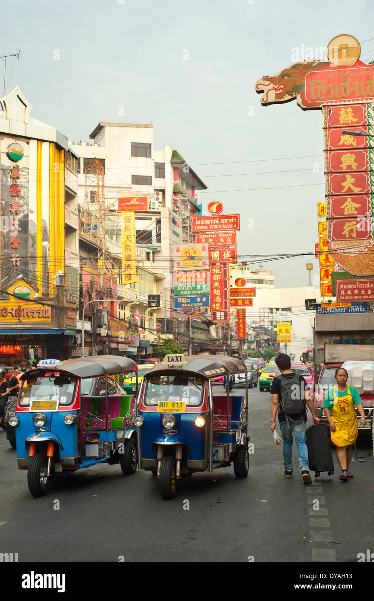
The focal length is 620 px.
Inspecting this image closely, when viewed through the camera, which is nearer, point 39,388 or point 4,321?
point 39,388

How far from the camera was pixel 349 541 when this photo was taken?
6.57 metres

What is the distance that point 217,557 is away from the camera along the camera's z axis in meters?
6.13

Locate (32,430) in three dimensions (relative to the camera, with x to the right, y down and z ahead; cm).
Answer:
(-247, 209, 998)

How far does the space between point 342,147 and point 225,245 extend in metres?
37.4

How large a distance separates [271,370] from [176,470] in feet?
93.3

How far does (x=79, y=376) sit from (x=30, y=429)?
1134 millimetres

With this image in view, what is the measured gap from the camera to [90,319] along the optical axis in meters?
48.8

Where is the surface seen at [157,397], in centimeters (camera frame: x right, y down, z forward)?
(-47, 153, 988)

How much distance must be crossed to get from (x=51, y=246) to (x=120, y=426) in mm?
33263

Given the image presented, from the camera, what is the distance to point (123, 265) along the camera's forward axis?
5503 cm

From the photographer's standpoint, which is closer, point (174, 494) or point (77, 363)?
point (174, 494)

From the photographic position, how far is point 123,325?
57312mm

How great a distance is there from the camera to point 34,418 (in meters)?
9.88

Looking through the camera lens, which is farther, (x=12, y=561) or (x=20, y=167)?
(x=20, y=167)

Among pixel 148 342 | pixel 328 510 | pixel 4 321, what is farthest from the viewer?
pixel 148 342

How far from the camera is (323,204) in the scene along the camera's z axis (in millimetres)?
41062

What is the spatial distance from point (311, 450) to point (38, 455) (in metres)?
4.17

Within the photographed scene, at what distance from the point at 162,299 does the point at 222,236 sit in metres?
13.6

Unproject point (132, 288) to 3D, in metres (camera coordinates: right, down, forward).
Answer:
(-5.48, -1.19, 62.19)

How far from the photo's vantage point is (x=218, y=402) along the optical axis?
457 inches

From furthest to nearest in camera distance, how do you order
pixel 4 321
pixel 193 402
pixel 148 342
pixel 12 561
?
pixel 148 342 → pixel 4 321 → pixel 193 402 → pixel 12 561

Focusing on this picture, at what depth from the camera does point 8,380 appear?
68.8 ft
